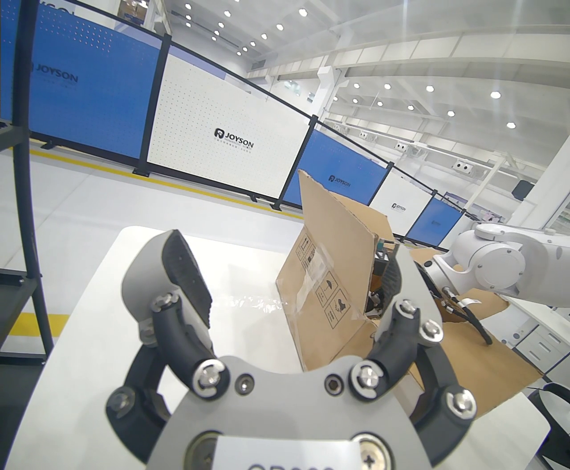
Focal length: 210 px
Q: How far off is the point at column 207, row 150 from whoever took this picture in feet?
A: 6.9 feet.
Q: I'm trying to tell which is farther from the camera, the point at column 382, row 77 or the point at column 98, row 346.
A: The point at column 382, row 77.
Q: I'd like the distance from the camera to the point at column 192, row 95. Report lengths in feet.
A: 5.9 feet.
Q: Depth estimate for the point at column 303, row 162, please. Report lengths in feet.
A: 8.4 feet.
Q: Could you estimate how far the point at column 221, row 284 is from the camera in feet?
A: 1.4 feet.
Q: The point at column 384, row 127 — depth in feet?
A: 23.5 feet.
